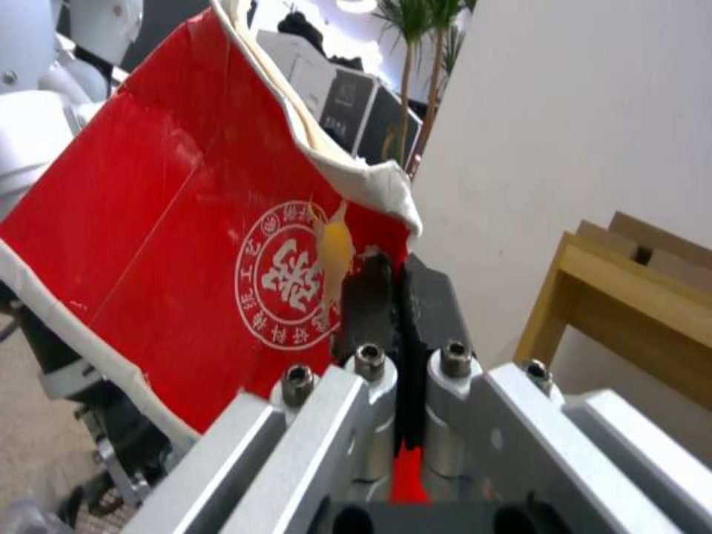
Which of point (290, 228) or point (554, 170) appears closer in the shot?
point (290, 228)

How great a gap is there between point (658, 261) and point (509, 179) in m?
0.783

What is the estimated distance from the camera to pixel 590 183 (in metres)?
1.512

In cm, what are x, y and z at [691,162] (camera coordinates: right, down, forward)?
(120.3, -28.0, 130.2)

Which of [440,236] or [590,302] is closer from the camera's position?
[590,302]

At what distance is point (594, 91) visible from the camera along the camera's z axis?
1.528m

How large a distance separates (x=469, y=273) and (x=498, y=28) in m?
0.936

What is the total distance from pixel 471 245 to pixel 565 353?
0.559m

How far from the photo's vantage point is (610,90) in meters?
1.488

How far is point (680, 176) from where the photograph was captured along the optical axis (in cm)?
131.8

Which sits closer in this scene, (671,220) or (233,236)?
(233,236)

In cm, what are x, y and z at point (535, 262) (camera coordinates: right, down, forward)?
(80.3, -1.6, 163.0)

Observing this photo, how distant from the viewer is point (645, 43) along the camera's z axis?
1.420m

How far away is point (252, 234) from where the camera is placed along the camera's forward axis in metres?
0.186

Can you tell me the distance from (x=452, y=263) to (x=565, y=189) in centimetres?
57.1

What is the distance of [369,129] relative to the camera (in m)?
2.767

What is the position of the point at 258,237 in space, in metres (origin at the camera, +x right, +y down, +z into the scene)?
(-0.050, -0.011, 0.185)

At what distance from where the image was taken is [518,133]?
68.22 inches

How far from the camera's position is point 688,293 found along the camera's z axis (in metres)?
0.961

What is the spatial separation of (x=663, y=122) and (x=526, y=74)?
56.8cm

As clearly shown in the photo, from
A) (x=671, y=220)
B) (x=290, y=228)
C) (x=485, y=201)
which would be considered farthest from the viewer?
(x=485, y=201)

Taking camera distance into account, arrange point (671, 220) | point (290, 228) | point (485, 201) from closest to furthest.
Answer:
point (290, 228) < point (671, 220) < point (485, 201)

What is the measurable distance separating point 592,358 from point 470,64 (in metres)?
1.228
